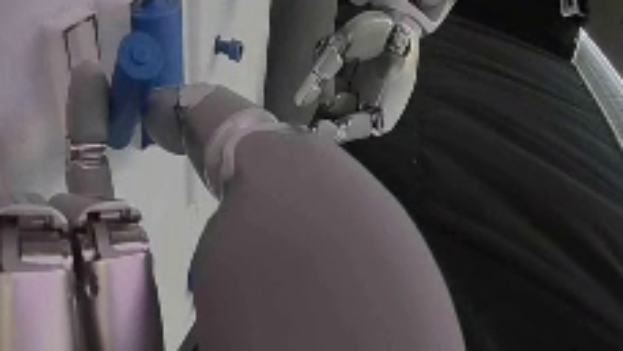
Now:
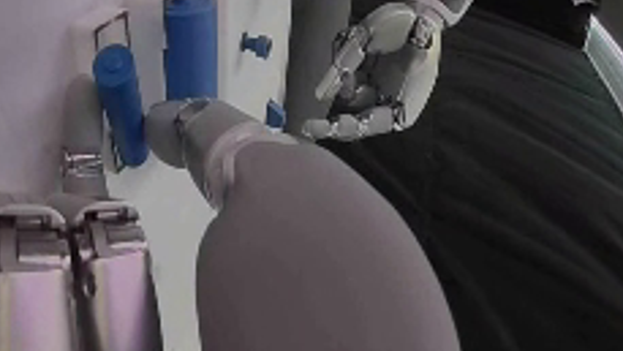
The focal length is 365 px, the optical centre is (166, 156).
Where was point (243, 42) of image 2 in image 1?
[216, 45]
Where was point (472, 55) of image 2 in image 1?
[457, 64]
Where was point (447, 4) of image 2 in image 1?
[425, 12]
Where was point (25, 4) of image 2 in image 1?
[9, 5]
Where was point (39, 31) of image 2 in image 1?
[21, 30]
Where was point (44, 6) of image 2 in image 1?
[26, 8]
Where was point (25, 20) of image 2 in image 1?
[9, 20]
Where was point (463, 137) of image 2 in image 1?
[447, 145]
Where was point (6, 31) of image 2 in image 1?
out of view
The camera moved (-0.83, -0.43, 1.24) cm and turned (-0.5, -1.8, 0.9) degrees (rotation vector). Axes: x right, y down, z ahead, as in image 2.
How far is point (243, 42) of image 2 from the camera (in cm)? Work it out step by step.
In image 1: (216, 45)
Lens distortion: too large to triangulate
Depth by eye ≈ 25.0 cm
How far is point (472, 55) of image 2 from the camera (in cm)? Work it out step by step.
In image 1: (457, 64)
Lens distortion: too large to triangulate
Depth by eye ≈ 132.2 cm
